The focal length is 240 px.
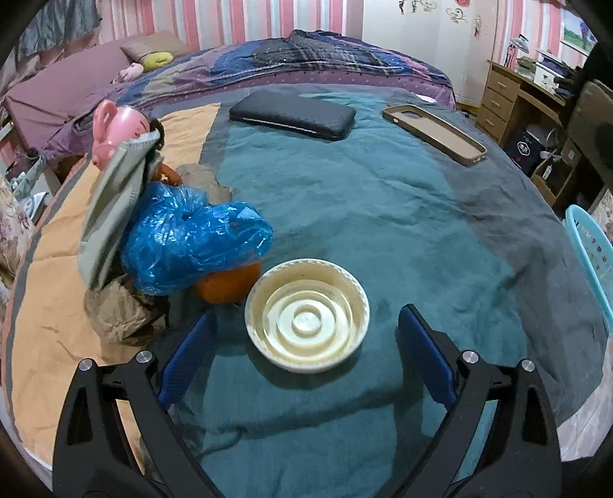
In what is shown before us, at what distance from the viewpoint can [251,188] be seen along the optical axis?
19.0 cm

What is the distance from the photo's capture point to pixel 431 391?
0.068 m

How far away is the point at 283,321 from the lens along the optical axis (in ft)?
0.386

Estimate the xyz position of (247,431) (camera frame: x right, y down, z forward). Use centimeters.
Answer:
(-2.8, 8.8, 8.3)

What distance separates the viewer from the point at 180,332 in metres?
0.083

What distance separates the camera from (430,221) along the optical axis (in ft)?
0.550

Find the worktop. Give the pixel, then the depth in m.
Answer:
(383,215), 0.170 m

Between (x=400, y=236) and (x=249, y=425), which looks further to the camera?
(x=400, y=236)

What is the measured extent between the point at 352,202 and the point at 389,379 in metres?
0.128

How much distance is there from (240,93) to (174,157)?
0.614 feet

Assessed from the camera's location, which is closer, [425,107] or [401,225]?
[401,225]

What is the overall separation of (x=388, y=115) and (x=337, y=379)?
1.029ft

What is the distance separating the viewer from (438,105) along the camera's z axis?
32.0 cm

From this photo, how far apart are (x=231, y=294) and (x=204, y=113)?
0.945 ft

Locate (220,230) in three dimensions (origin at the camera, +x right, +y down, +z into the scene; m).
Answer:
(-0.037, -0.006, 0.098)

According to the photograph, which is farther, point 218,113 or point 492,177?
point 218,113

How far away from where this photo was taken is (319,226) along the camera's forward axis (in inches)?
6.39

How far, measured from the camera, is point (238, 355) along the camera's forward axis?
107 millimetres

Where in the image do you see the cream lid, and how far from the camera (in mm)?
(307,319), 119 mm
